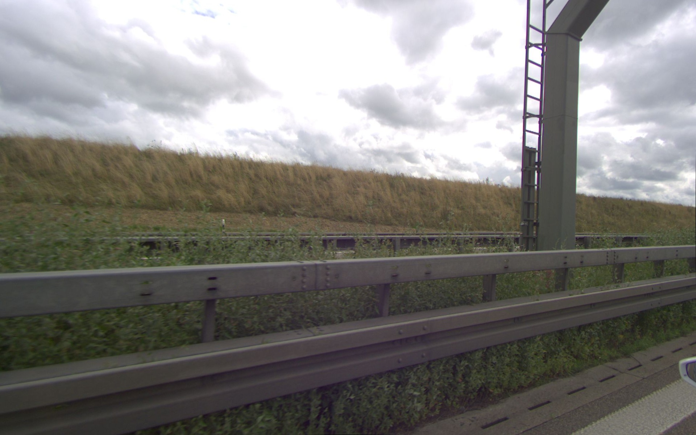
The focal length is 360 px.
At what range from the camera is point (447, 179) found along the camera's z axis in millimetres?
40113

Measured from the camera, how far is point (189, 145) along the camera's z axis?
86.1ft

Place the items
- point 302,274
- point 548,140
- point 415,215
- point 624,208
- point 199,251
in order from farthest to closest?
point 624,208
point 415,215
point 548,140
point 199,251
point 302,274

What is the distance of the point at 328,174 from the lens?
101 ft

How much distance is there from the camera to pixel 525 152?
6.07m

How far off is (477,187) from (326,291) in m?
41.2

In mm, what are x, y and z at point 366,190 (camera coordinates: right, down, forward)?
(1366, -2374, 30164)

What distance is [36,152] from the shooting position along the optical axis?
20.3m

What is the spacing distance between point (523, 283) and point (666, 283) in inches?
98.9

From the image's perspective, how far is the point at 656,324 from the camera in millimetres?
5022

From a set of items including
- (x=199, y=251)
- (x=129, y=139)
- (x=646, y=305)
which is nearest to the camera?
(x=199, y=251)

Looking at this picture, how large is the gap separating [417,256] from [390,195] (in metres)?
26.4

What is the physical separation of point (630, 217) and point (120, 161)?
205 ft

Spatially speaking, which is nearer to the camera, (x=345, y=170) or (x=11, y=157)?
(x=11, y=157)

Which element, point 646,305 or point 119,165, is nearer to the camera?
point 646,305

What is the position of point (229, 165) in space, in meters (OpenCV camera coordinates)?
(-8.69, -3.73, 25.53)

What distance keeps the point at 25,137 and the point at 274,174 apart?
14.6 metres

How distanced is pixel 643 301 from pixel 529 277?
4.87 ft

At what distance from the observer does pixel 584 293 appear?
378 cm

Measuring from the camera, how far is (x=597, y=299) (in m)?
4.03

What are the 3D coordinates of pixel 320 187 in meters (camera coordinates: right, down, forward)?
(-2.30, -2.40, 27.63)

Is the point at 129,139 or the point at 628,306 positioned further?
the point at 129,139

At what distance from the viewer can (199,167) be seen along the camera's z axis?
24.3 m
